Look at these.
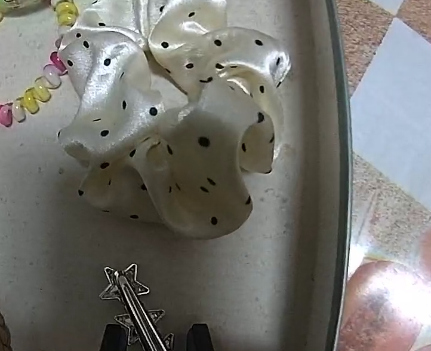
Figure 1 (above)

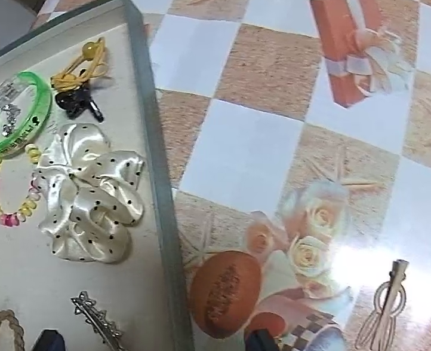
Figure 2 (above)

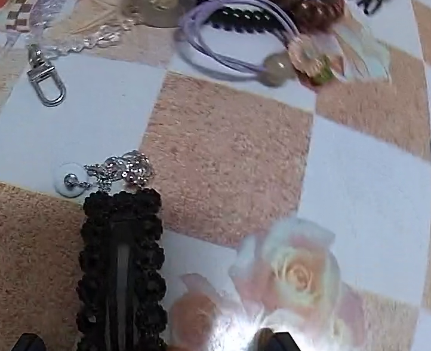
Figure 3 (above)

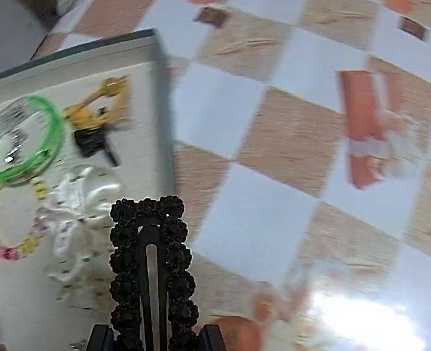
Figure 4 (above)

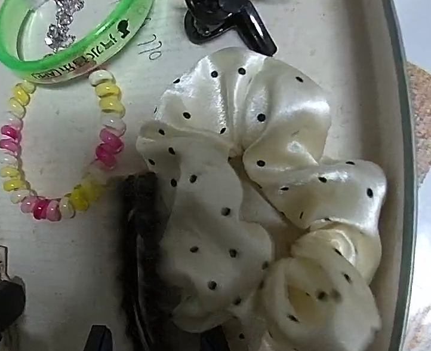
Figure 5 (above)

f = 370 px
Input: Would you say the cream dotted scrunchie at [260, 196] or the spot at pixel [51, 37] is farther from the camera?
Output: the spot at pixel [51, 37]
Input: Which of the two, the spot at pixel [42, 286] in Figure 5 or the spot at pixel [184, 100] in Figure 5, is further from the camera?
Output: the spot at pixel [42, 286] in Figure 5
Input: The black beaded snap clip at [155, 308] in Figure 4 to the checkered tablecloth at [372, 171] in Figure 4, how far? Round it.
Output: 18 cm
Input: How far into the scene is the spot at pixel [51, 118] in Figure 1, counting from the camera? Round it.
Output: 14 cm
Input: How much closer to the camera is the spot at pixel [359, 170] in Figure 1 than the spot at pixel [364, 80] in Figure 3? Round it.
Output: 4 cm
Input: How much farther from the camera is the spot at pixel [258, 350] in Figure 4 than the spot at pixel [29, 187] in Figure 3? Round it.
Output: 8 cm
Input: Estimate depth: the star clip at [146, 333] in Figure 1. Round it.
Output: 12 cm
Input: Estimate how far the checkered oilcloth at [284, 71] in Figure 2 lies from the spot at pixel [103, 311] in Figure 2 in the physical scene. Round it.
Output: 20 cm
